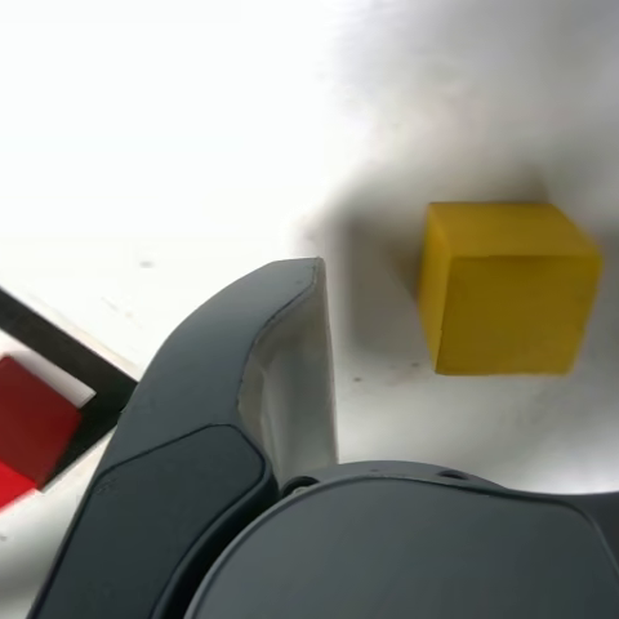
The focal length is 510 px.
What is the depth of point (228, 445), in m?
0.072
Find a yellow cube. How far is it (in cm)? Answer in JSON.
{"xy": [503, 290], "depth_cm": 13.5}
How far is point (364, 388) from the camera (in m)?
0.207
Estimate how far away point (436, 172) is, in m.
0.158
